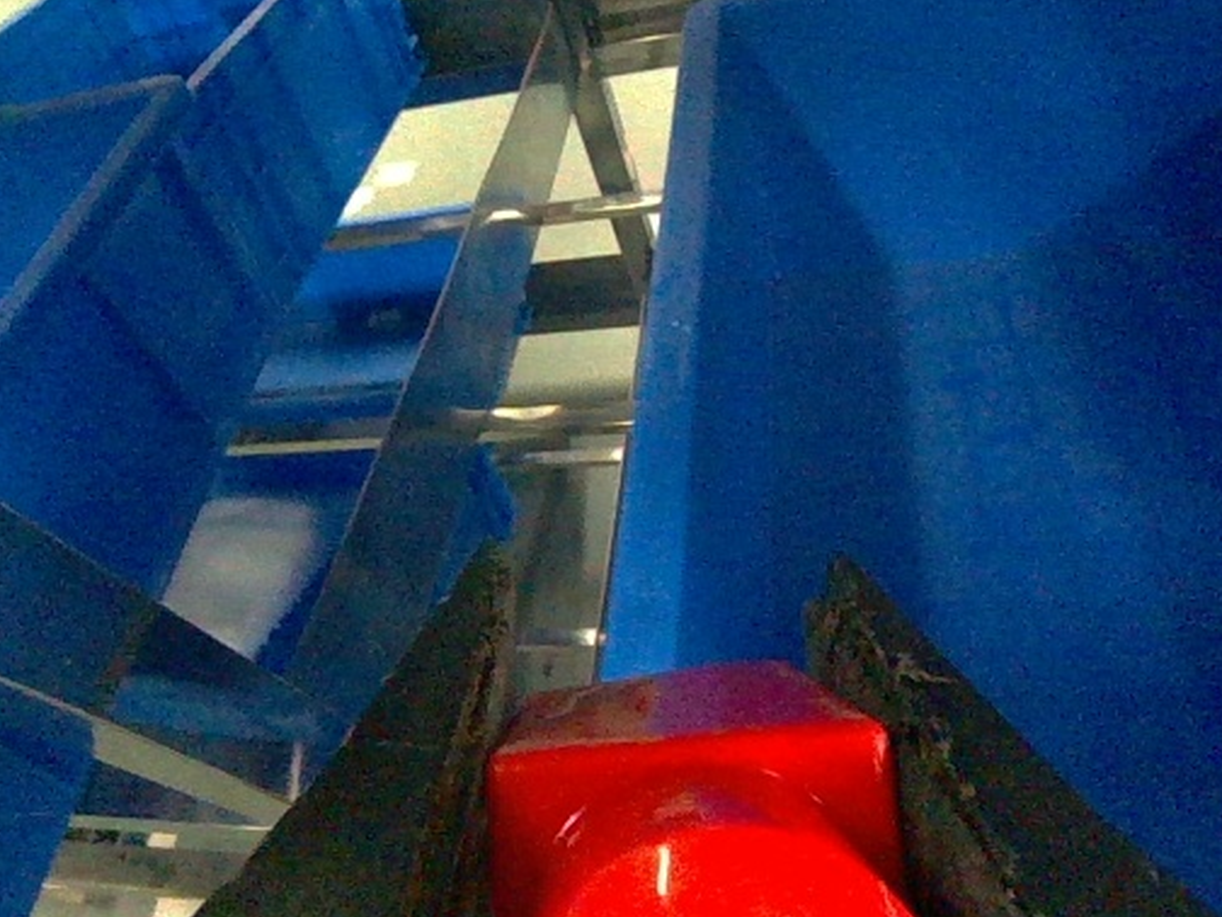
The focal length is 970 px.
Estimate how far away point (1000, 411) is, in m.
0.464
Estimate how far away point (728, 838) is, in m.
0.066
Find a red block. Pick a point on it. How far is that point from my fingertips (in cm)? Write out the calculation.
Where the fingertips would meet: pixel (657, 578), depth ≈ 10.1 cm
Red block: pixel (697, 799), depth ≈ 7.3 cm
Forward = object depth - fingertip depth = 7.3 - 10.1 = -2.8 cm
Right of the fingertips ≈ 0.1 cm
Down from the fingertips ≈ 1.0 cm
Distance = sqrt(forward^2 + right^2 + down^2) = sqrt((-2.8)^2 + 0.1^2 + 1.0^2) = 3.0 cm
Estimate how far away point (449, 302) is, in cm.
60.5
